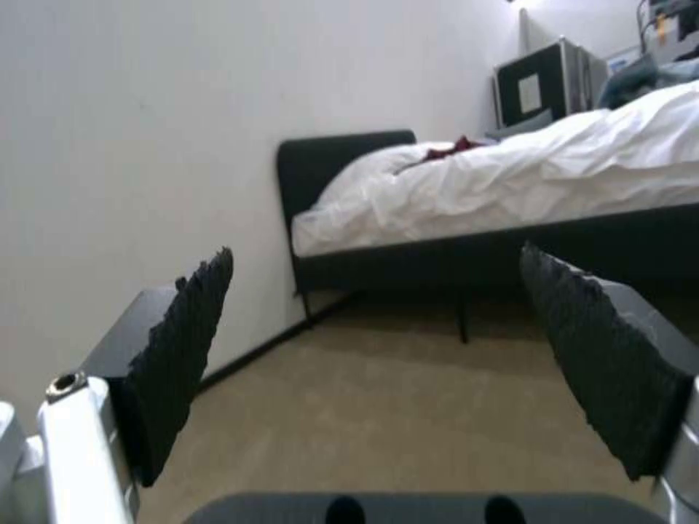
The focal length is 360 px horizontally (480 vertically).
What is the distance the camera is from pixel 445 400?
3.685 ft

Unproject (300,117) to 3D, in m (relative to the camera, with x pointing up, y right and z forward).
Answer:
(0.678, -0.303, 2.220)

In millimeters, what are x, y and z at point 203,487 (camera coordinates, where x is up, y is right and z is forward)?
(-495, -425, 1037)

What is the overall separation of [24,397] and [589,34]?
666.0 centimetres

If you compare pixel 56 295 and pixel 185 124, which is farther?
pixel 185 124

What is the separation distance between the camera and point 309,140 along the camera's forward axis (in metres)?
2.221

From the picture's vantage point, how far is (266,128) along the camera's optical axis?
2.031 meters

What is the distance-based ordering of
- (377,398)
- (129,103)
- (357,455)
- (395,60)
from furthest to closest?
(395,60)
(129,103)
(377,398)
(357,455)

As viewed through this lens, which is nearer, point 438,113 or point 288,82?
point 288,82

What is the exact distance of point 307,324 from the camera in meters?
2.130

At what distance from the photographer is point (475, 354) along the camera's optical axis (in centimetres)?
132.6

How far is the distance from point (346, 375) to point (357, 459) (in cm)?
48.0

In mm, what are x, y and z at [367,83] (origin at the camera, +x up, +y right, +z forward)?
(1032, 141, 2732)

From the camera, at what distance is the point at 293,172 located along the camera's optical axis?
210.9 cm

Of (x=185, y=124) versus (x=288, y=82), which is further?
(x=288, y=82)

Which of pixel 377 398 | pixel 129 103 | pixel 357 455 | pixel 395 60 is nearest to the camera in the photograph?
pixel 357 455

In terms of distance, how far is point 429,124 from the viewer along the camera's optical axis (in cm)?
338.5

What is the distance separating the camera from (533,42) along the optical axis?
564.3cm

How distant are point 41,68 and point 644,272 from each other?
81.97 inches

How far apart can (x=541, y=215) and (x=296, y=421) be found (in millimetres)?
973

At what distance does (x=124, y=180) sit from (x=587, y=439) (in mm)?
1743

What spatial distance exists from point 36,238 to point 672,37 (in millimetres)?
5513

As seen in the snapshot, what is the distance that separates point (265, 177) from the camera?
79.00 inches
